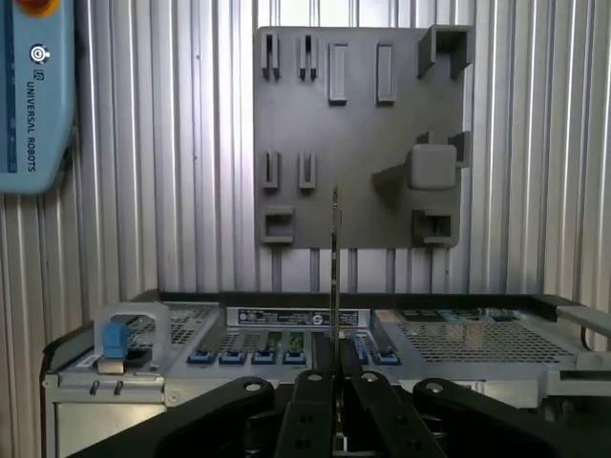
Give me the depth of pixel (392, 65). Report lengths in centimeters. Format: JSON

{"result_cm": 36.0}

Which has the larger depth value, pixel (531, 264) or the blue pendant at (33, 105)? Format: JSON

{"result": "pixel (531, 264)"}

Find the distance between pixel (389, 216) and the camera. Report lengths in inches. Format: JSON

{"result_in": 15.0}

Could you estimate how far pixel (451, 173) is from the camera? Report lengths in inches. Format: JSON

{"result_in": 9.5}

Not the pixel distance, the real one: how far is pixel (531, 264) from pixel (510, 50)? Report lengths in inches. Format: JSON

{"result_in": 8.8}

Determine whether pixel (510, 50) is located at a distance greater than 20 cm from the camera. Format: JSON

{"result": true}

